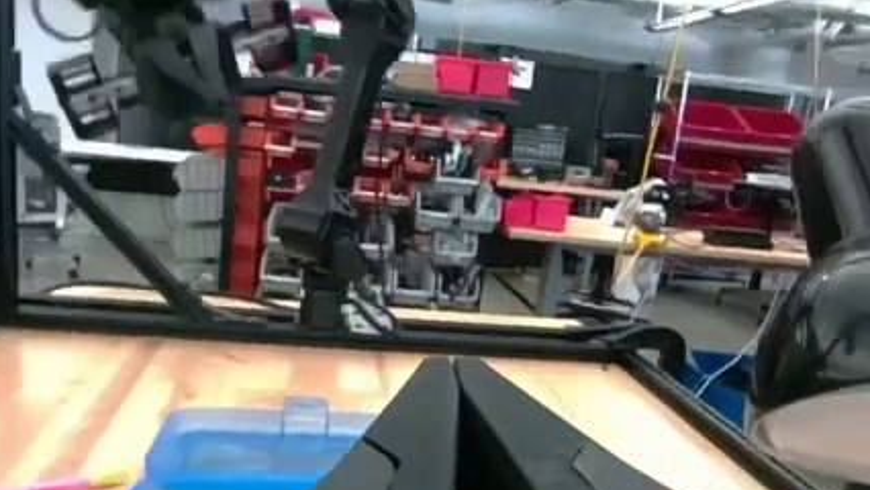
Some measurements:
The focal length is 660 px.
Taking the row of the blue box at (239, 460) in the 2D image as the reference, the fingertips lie above it.
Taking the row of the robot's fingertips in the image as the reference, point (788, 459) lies below it.
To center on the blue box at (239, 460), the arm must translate left.
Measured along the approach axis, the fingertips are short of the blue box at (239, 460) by 28.4 cm.
